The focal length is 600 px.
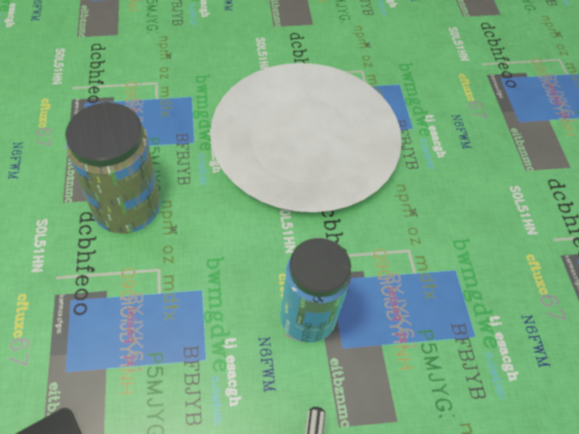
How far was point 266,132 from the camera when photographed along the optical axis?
2.717 feet

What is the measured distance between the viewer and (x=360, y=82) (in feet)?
2.846

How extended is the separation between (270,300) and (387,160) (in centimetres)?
24.9

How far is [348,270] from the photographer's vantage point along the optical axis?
0.575 m

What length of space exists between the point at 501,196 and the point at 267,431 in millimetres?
429

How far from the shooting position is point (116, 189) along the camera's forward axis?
647 millimetres

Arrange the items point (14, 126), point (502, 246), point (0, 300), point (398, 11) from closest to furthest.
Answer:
point (0, 300), point (502, 246), point (14, 126), point (398, 11)

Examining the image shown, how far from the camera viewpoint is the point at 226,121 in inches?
32.25

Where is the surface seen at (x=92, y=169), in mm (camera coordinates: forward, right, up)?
(618, -207, 50)

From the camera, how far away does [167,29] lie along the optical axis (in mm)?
929

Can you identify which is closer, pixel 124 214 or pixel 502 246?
pixel 124 214

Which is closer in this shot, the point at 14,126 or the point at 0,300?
the point at 0,300

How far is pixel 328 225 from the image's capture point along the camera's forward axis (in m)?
0.761

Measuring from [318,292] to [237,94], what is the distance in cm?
38.5

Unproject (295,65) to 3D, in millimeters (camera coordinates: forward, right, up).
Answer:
(877, 8, 221)

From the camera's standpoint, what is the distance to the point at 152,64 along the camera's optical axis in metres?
0.888

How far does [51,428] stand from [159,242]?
0.242 metres
